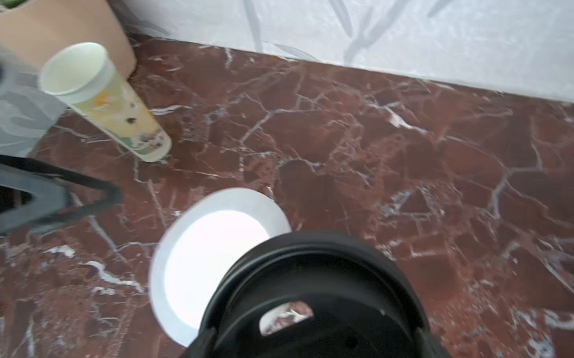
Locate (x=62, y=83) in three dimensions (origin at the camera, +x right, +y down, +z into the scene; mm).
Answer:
(-290, -116, 383)

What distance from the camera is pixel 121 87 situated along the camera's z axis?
1.331 ft

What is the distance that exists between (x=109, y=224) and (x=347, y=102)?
17.85 inches

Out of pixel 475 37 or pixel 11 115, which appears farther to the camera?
pixel 11 115

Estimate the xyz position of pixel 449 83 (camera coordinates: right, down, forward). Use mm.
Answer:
(300, -164, 467)

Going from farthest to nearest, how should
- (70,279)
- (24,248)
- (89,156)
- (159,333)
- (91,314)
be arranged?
(89,156) > (24,248) > (70,279) > (91,314) > (159,333)

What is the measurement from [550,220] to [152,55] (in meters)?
0.814

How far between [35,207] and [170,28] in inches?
24.44

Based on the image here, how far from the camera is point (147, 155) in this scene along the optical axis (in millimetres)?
493

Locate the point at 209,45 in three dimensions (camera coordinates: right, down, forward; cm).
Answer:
(-17.2, -28.4, 64.2)

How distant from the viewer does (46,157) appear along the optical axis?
572mm

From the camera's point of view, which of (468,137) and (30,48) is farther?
(30,48)

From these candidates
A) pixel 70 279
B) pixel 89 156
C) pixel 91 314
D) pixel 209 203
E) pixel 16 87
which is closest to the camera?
pixel 209 203

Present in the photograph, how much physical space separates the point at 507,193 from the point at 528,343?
18.3 centimetres

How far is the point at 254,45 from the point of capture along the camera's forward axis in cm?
61.0

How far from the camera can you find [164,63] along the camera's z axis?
2.102 feet

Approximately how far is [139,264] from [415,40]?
1.885 ft

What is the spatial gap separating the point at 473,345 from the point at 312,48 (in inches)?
21.30

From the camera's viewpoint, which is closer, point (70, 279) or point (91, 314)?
point (91, 314)

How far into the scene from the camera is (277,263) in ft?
0.301

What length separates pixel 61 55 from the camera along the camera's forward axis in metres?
0.400

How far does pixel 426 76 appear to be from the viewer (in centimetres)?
48.2

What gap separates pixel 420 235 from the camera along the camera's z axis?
1.166 feet
